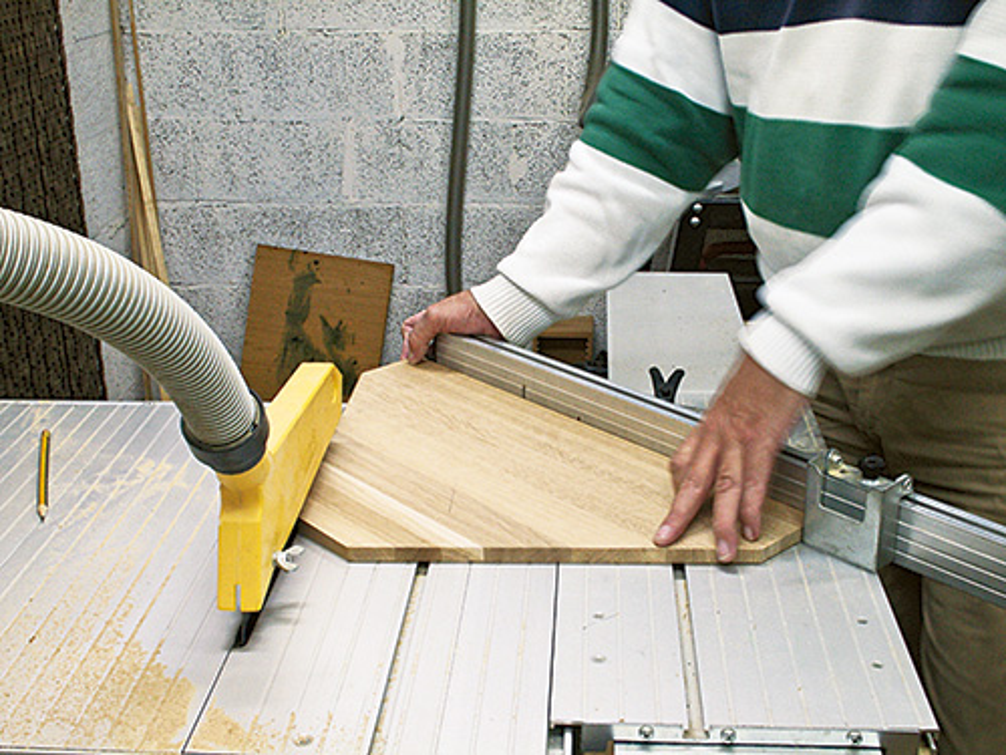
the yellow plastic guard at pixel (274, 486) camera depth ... 1.6 m.
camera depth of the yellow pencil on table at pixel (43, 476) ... 1.7 m.
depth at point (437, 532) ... 1.6 m.
